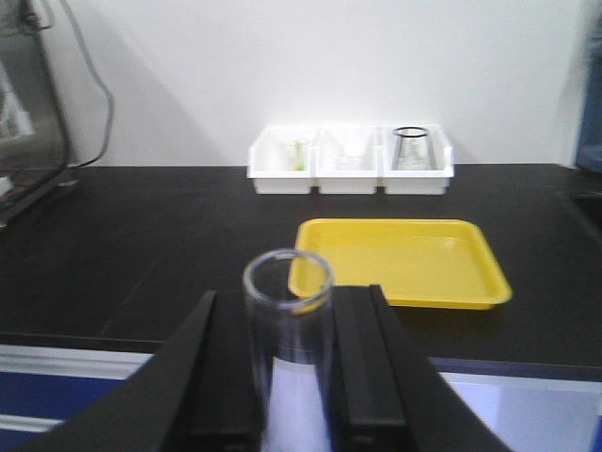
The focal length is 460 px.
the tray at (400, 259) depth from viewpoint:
833 mm
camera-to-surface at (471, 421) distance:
74 mm
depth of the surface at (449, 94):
1181 mm
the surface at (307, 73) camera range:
1201 mm
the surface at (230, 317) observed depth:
108 mm
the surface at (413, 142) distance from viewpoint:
1112 mm
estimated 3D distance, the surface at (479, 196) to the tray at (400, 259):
338 mm
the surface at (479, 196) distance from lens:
1053 mm
